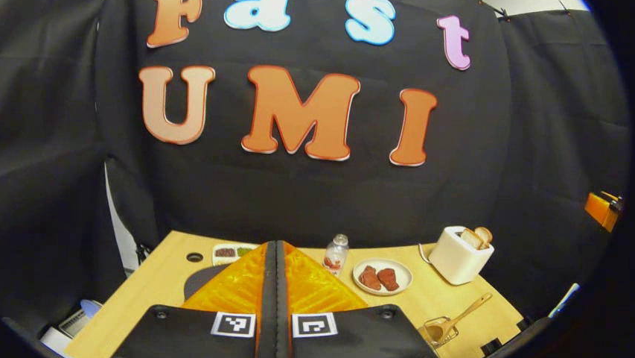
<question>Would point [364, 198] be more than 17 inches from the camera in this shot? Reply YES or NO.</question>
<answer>YES</answer>
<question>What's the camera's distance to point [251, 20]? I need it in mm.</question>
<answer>605 millimeters</answer>
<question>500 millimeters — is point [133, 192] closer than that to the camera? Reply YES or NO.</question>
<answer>NO</answer>
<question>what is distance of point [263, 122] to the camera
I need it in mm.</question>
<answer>724 millimeters</answer>
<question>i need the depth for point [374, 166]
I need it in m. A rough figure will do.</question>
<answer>0.83 meters</answer>
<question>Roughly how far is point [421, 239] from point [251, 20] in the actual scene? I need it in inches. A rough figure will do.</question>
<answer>47 inches</answer>
